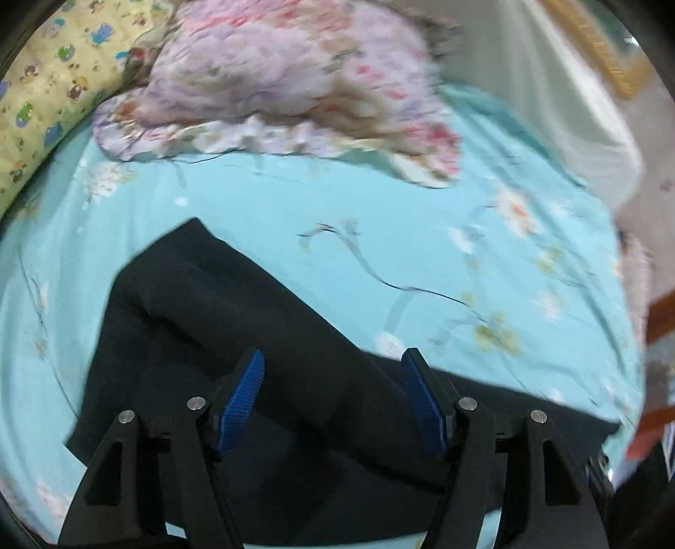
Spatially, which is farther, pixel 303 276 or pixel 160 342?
pixel 303 276

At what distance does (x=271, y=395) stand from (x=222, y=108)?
0.908 feet

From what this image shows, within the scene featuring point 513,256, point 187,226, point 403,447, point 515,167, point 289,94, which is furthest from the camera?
point 515,167

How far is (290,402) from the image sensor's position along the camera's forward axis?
0.158m

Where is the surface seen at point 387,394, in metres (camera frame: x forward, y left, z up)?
(0.154, -0.036, -0.070)

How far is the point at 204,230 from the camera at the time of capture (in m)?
0.183

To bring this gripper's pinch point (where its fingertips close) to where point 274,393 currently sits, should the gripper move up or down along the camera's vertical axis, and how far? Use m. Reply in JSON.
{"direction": "down", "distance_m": 0.038}

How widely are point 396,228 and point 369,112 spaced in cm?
13.5

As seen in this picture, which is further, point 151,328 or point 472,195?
point 472,195

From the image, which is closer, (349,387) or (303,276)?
(349,387)

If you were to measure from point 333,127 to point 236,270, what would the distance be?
0.631 feet

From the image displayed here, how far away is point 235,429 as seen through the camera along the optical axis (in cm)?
7.5

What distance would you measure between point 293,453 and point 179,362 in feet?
0.341

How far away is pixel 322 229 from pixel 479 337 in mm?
189

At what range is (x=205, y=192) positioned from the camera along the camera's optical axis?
0.210 m

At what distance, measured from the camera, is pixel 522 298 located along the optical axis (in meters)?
0.265

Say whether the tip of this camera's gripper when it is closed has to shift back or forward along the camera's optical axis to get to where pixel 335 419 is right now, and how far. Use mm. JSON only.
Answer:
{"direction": "forward", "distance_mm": 21}

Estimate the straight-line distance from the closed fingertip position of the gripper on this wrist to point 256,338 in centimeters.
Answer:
5.0

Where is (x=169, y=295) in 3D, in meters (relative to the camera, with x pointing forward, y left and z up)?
(0.150, 0.108, -0.008)

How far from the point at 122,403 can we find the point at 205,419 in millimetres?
143

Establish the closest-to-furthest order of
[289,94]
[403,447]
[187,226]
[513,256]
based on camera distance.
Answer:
[403,447] → [187,226] → [289,94] → [513,256]

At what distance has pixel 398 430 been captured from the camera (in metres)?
0.151

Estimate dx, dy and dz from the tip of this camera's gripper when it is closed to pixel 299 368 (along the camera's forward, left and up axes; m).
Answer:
(0.021, 0.019, -0.016)

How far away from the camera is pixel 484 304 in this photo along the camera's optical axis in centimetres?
24.5

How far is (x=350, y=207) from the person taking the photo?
0.786 ft

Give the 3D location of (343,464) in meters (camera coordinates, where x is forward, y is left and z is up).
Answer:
(0.158, -0.009, -0.132)

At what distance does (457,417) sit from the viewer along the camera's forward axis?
68mm
